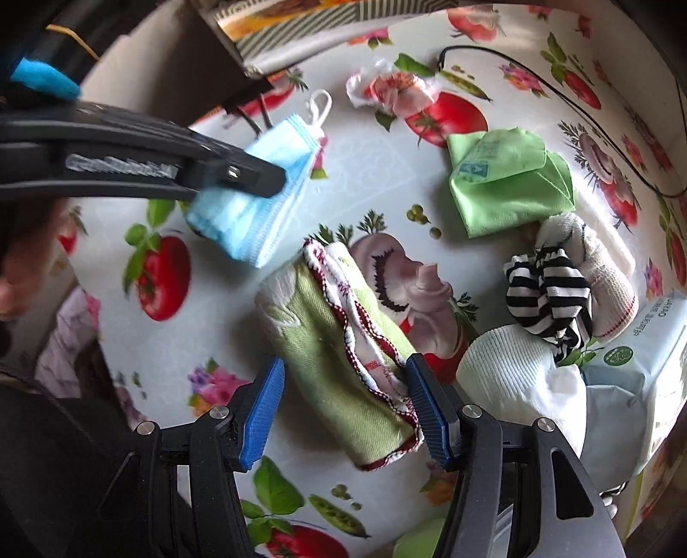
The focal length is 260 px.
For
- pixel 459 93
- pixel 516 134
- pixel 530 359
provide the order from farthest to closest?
1. pixel 459 93
2. pixel 516 134
3. pixel 530 359

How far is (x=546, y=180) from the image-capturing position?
115mm

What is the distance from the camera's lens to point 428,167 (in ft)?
0.51

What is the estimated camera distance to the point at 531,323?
106mm

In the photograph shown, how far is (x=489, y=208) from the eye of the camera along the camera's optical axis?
0.442 feet

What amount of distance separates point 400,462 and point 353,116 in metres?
0.24

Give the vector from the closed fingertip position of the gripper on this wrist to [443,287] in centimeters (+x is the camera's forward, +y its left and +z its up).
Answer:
(1.6, -5.7, 3.9)

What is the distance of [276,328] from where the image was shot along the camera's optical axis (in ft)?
0.39

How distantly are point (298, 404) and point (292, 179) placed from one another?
0.431ft

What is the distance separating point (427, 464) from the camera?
0.432 feet

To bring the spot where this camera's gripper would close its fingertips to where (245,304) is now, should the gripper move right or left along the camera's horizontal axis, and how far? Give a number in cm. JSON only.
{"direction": "left", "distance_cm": 6.3}

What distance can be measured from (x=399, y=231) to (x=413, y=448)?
4.74 inches

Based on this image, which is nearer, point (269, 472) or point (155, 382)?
point (269, 472)

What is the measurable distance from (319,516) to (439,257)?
0.19 m

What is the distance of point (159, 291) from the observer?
173 millimetres

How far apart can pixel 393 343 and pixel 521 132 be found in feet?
0.54

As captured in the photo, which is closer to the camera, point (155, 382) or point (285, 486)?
point (285, 486)

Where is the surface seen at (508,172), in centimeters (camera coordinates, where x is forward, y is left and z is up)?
(12.6, -10.1, 7.3)

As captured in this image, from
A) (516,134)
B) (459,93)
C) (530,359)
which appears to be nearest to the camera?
(530,359)

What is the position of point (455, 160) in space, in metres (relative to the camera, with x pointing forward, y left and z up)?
(0.150, -0.075, 0.088)

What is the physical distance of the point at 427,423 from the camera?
81 mm

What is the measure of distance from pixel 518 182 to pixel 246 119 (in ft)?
0.71

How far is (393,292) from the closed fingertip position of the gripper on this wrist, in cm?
4.9

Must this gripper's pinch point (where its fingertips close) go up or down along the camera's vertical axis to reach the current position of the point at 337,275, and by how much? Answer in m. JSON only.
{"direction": "up", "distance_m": 0.043}

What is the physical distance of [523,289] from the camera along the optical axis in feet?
0.37

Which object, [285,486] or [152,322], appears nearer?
[285,486]

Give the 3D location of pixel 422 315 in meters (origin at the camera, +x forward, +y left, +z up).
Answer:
(0.145, -0.045, -0.013)
